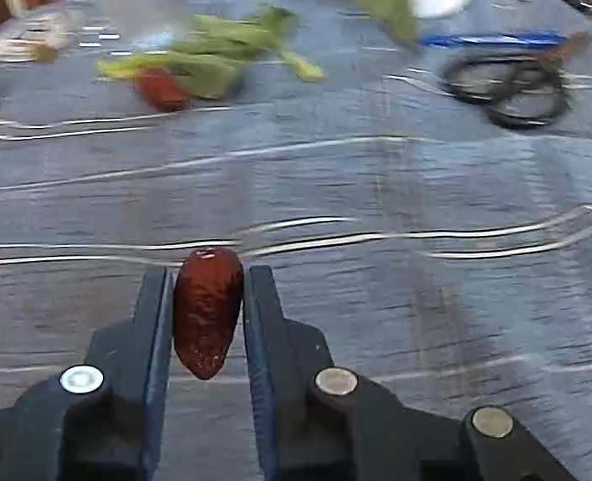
what is distance of the point at (404, 241) to the camera 0.243 m
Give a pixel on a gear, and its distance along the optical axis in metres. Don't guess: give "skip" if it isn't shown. skip
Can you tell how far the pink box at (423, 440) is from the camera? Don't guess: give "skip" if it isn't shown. skip
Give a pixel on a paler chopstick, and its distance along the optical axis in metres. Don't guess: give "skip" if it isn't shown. skip
